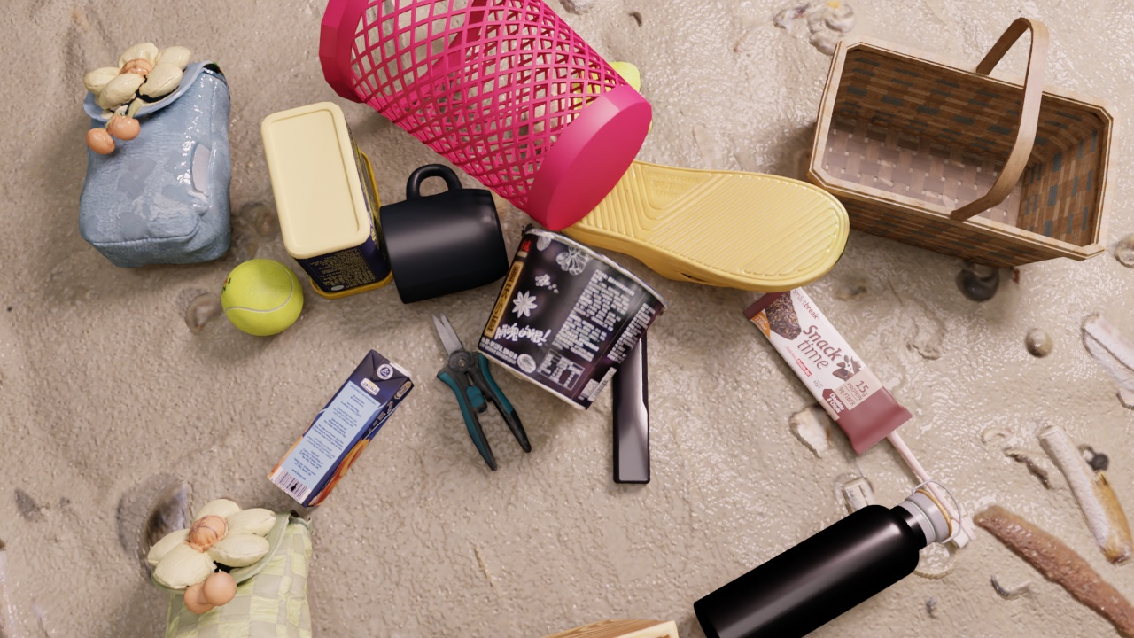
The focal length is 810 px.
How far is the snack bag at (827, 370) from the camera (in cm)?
70.5
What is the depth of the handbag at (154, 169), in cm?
69.0
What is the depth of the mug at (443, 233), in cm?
70.1
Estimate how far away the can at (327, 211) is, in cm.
69.0
